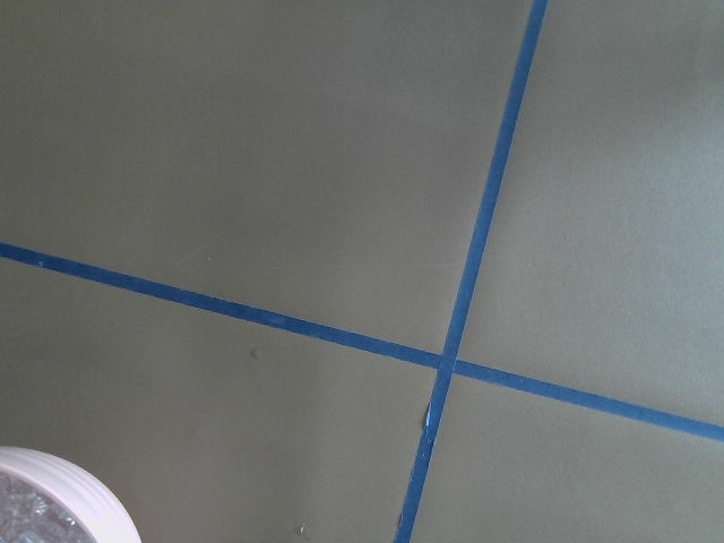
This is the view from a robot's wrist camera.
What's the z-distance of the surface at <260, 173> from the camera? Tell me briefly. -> The distance between the lens and the surface at <260, 173> is 36.5 cm.
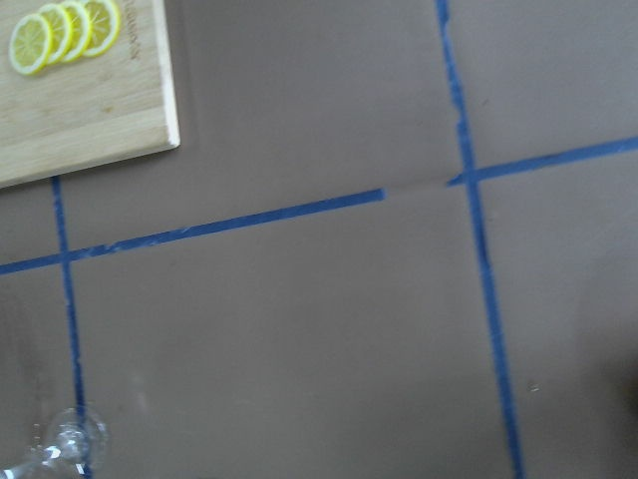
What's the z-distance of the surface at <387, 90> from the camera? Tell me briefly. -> The distance between the lens and the surface at <387, 90> is 40.2 cm.
